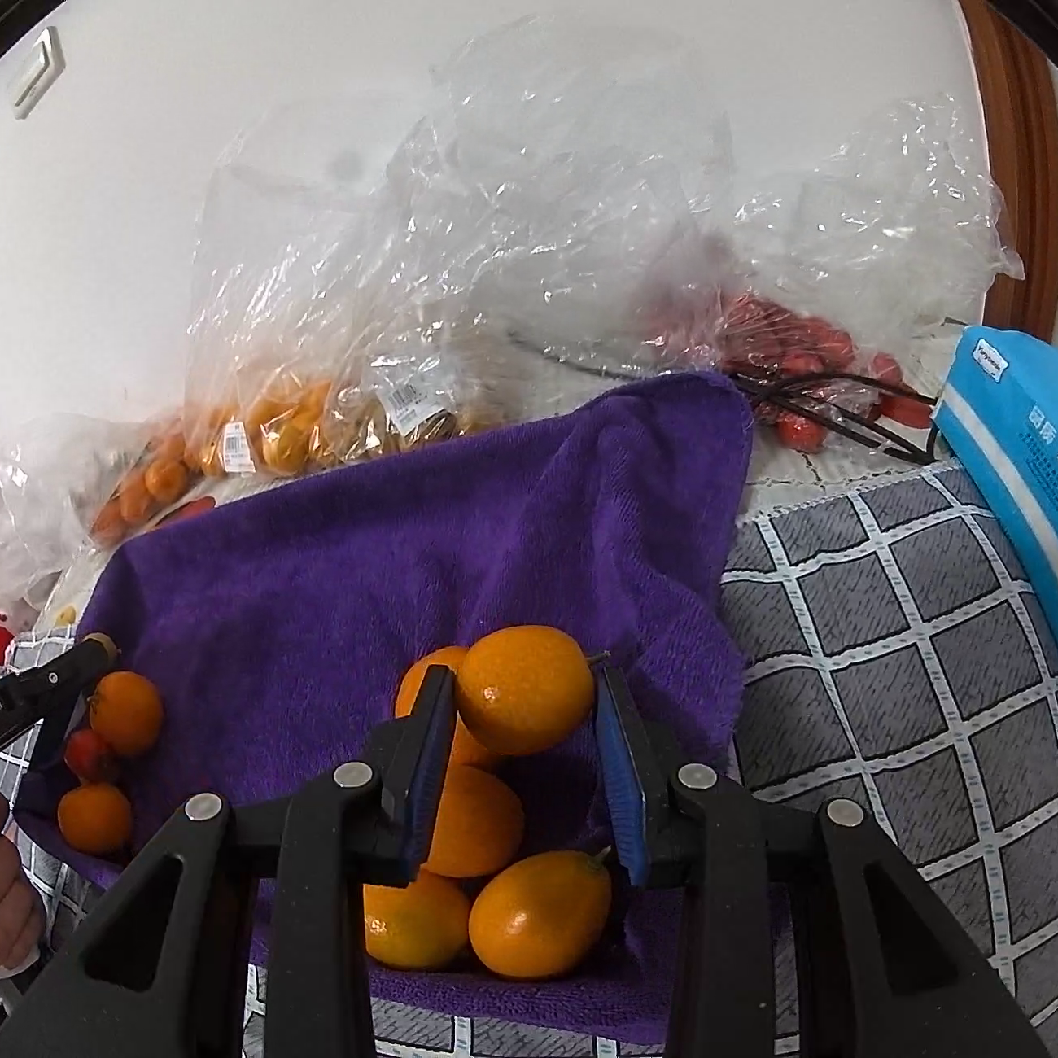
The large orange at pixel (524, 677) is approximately thirty-one millimetres in width.
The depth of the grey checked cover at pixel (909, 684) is one hundred twenty-three millimetres.
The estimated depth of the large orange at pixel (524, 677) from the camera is one hundred eight millimetres.
